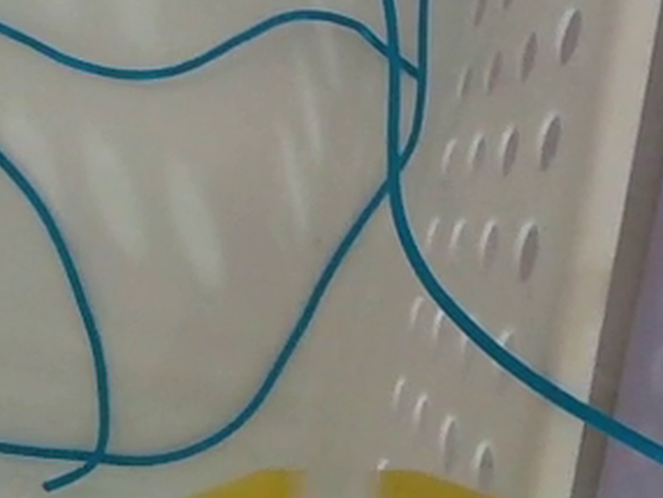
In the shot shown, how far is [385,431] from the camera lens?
18.6cm

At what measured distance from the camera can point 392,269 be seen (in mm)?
185

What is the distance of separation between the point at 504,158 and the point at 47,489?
0.108 m

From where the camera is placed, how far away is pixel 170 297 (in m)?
0.181

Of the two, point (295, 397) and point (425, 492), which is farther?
point (295, 397)

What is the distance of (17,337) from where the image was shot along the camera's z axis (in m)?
0.178

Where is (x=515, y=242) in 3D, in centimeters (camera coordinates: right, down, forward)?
(2.7, -0.1, 13.1)

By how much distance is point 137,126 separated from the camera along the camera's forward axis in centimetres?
17.8

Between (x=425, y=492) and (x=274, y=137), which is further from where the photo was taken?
(x=274, y=137)

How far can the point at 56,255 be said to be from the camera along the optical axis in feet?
0.583

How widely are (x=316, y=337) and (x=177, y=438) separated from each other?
0.034 meters

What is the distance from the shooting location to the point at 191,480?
0.601 feet

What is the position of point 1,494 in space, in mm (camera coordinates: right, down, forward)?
(-63, 47, 178)

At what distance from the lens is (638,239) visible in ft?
0.624

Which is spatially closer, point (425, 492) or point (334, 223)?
point (425, 492)

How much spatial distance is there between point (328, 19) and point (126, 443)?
3.66 inches

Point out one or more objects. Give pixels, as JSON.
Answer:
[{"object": "white basket", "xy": [576, 79]}]

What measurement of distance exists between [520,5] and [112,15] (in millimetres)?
80
